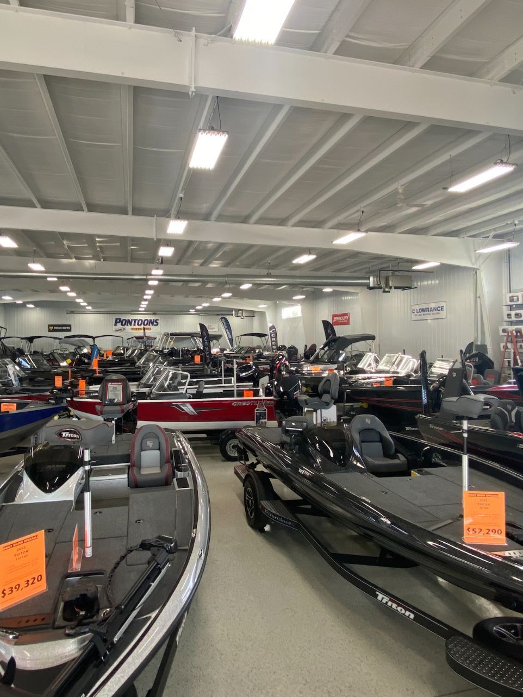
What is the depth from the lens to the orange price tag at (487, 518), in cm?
221.5
